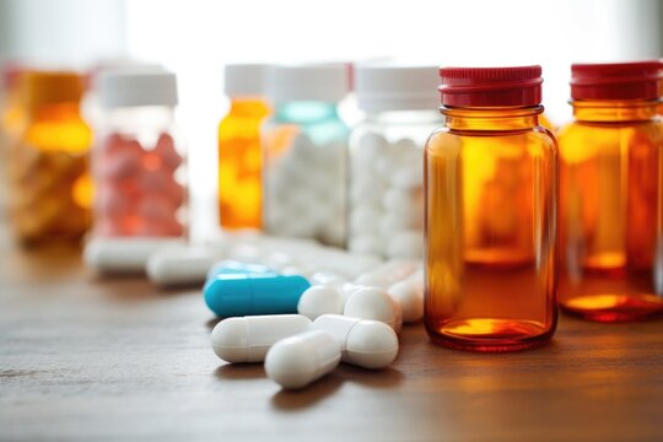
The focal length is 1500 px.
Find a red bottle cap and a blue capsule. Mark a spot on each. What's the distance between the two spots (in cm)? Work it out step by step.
Red bottle cap: at (491, 86), depth ≈ 29.7 cm
Blue capsule: at (253, 294), depth ≈ 33.1 cm
Gap in the image plane ≈ 6.5 cm
Depth gap = 33.1 - 29.7 = 3.4 cm
Distance = sqrt(gap in the image plane^2 + depth gap^2) = sqrt(6.5^2 + 3.4^2) = 7.3 cm
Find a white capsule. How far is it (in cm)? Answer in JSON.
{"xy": [124, 253], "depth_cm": 39.0}
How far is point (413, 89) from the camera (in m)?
0.35
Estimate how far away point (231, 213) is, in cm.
42.7
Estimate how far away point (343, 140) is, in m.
0.39
